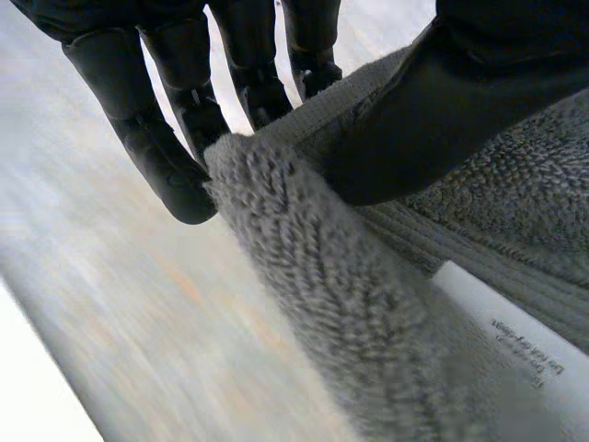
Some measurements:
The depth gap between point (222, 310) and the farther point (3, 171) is 4.5 in.
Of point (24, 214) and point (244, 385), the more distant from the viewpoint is point (24, 214).
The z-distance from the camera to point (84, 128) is 25.9 in.
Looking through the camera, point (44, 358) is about 21.2 in away.
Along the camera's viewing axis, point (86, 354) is 21.6 in out.
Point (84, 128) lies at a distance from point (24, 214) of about 7.2 in.
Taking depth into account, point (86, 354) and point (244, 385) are 10.0 in apart.
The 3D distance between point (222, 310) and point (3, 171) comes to 19.5 in.
